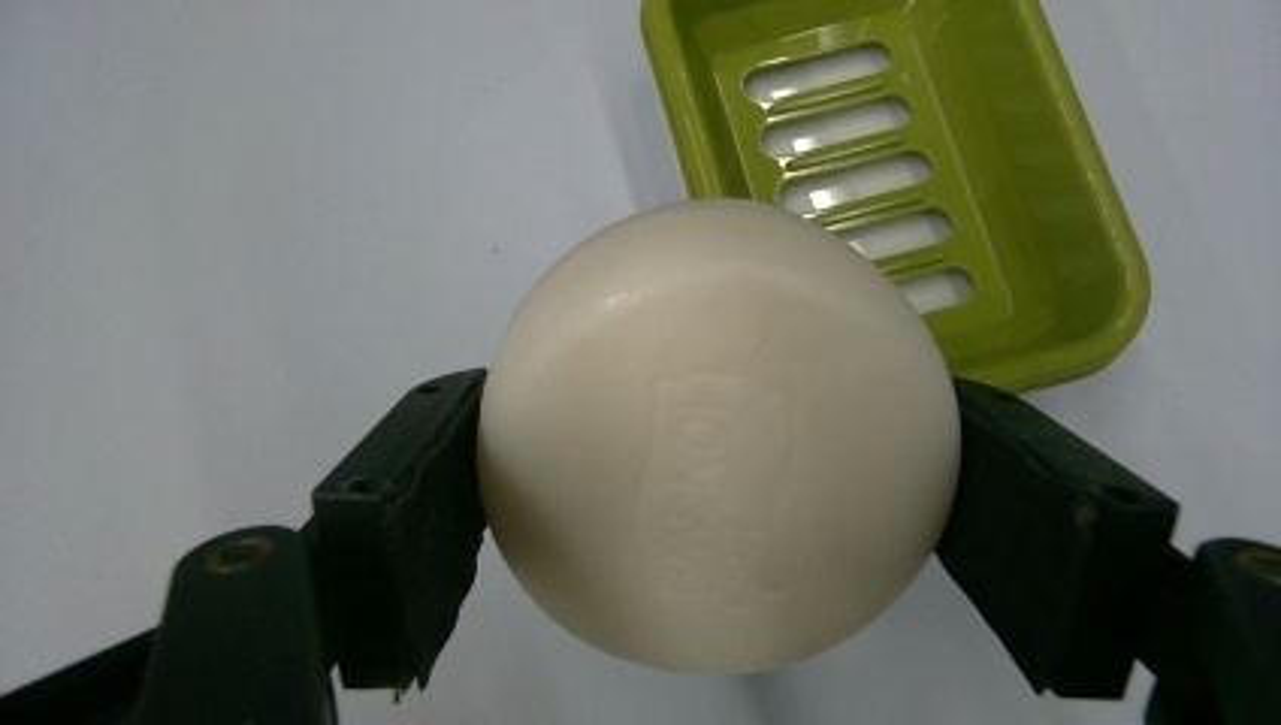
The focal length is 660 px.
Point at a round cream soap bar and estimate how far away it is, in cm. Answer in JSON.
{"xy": [717, 451], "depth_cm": 7.5}
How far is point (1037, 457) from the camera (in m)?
0.073
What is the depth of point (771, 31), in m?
0.181
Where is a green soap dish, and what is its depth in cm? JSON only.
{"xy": [883, 113], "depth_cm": 18.2}
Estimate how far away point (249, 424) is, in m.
0.186
